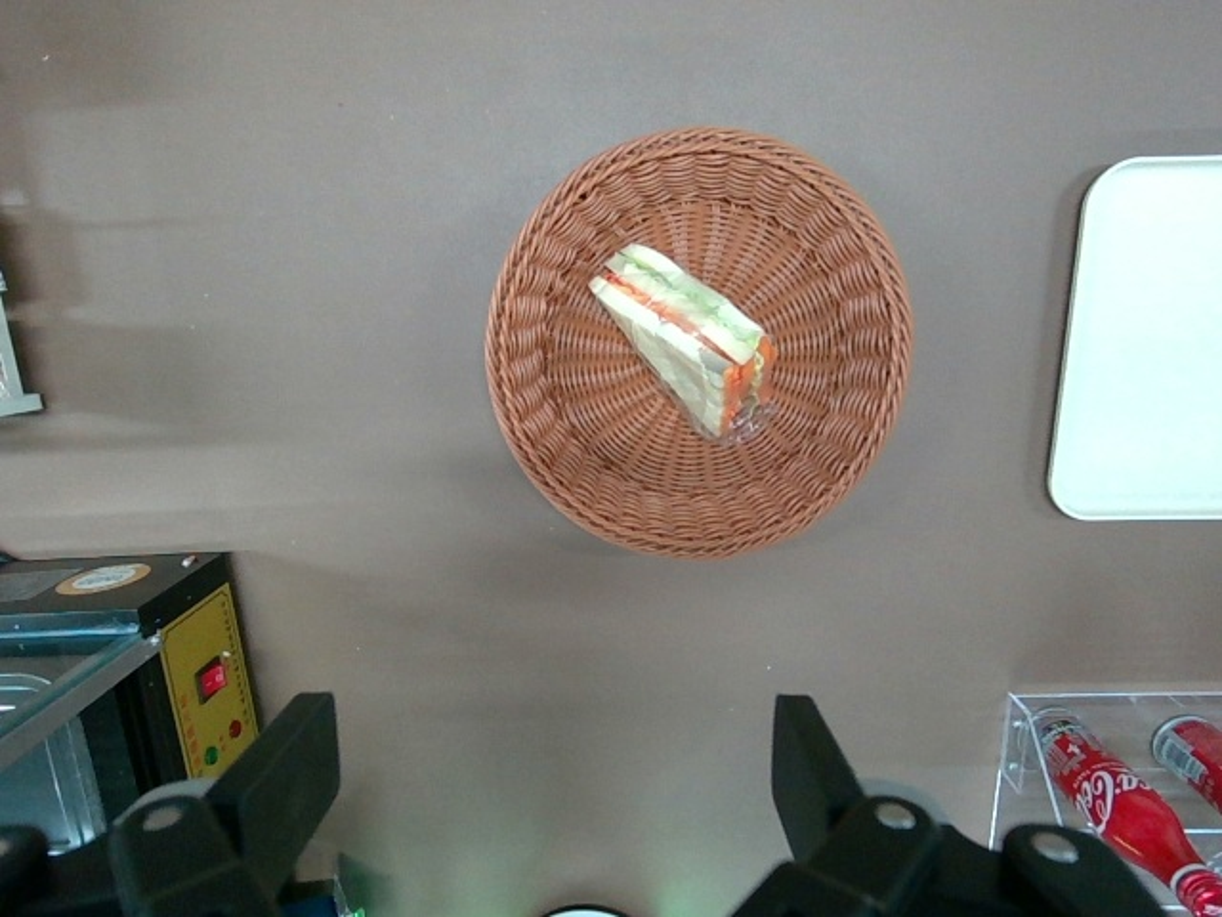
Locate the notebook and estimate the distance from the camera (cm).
I can't see the notebook here.
What does the basket located at (573, 440) measure across? (Unit: cm) Tell me briefly.
Around 29.2 cm, I'd say.
Give the depth of the sandwich relative to the camera. (Unit: cm) Tell me briefly.
That's 45.4 cm.
The tray located at (1154, 344) — depth? (Unit: cm) Tell me briefly.
Its depth is about 55.1 cm.
